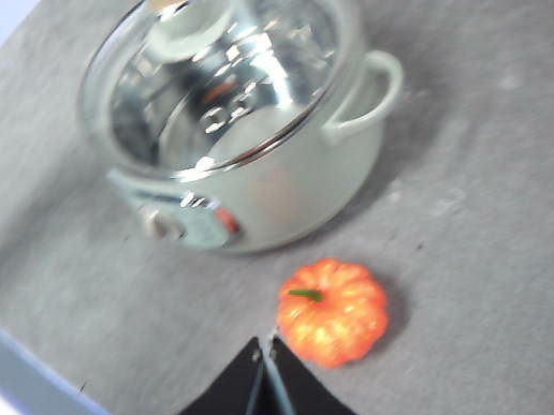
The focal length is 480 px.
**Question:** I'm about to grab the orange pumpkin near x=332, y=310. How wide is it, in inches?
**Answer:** About 3.2 inches.

